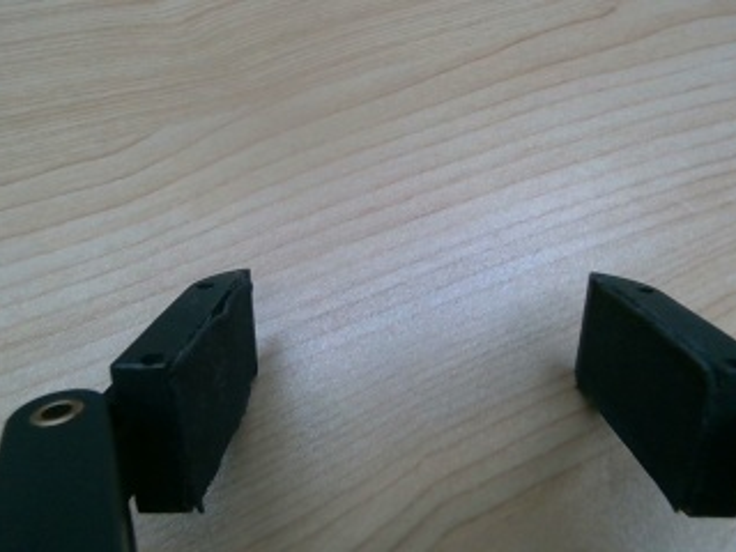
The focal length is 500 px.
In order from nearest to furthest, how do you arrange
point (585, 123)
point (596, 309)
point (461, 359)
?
point (596, 309)
point (461, 359)
point (585, 123)

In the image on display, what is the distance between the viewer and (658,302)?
0.08 m

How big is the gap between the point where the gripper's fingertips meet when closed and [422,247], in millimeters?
17

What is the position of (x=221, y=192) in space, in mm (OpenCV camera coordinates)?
(-38, -22, 129)

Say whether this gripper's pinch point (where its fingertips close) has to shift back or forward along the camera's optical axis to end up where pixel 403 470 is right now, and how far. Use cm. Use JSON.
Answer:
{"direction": "back", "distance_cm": 1.8}

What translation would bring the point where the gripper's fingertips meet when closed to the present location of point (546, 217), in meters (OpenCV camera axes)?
(0.035, -0.022, 0.012)

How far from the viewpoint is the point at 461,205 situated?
12.7 centimetres

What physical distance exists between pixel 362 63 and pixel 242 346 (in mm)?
107

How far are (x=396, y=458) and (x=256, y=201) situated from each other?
0.07 metres

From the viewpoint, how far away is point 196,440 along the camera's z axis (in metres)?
0.07

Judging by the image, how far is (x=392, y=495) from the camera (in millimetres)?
93

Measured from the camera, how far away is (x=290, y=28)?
0.16 metres

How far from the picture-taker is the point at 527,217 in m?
0.12

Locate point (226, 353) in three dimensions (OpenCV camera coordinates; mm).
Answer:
(-22, 12, 78)

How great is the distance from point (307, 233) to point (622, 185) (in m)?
0.08

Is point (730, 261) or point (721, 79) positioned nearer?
point (730, 261)

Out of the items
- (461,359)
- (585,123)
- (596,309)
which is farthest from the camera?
(585,123)

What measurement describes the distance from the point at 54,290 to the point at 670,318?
0.12 m

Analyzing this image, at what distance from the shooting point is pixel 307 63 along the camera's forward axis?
0.507ft

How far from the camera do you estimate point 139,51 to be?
15.7 centimetres

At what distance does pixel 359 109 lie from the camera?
0.14 m

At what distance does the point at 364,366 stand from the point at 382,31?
4.50 inches

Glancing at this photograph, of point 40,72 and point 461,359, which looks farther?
point 40,72

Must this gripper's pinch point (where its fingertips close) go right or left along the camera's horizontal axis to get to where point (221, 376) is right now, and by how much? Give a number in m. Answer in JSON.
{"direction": "left", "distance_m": 0.032}

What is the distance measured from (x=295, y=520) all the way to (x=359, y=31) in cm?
14.4

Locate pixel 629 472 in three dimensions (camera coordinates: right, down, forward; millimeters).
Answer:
(50, 38, 95)

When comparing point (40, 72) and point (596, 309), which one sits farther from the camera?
point (40, 72)
